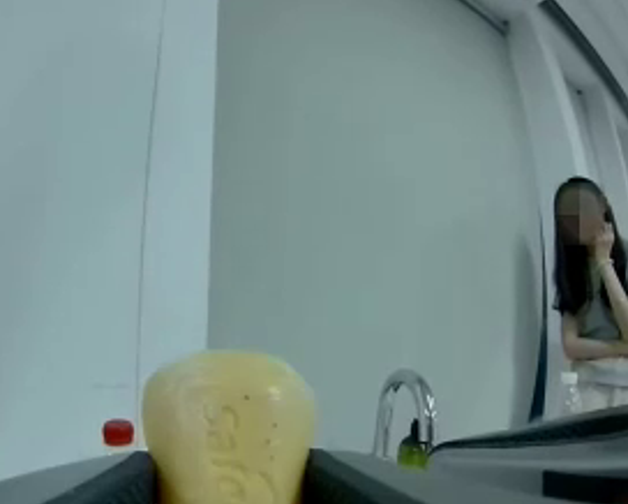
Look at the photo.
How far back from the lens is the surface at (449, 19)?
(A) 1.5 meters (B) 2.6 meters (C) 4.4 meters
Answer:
A
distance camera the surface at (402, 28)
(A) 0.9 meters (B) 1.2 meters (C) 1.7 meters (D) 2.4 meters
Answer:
B
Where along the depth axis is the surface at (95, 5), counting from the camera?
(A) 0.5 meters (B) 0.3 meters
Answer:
A
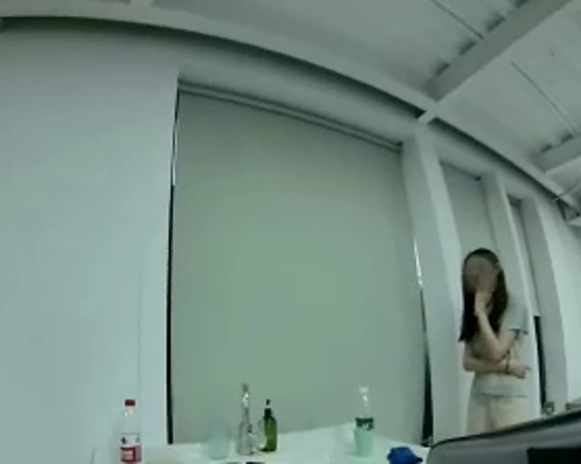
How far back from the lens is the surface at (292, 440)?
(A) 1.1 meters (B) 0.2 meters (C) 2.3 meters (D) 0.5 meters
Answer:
A
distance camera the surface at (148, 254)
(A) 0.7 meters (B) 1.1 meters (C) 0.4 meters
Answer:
B
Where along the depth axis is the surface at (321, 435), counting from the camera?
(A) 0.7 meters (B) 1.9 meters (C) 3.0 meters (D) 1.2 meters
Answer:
D
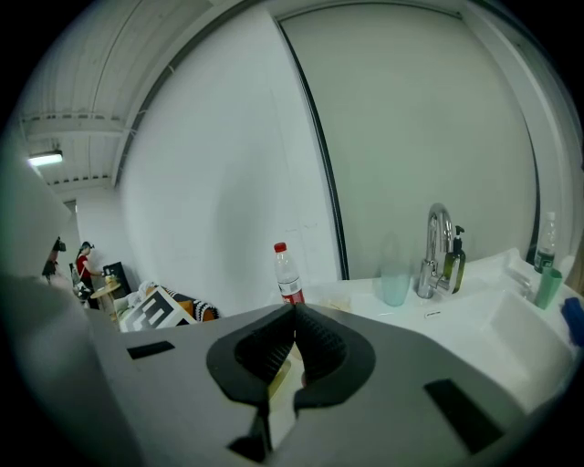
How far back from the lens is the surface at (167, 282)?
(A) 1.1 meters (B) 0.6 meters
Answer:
A
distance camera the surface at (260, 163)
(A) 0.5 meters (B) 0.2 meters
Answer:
A
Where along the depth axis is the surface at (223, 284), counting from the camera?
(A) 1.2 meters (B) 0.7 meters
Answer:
B
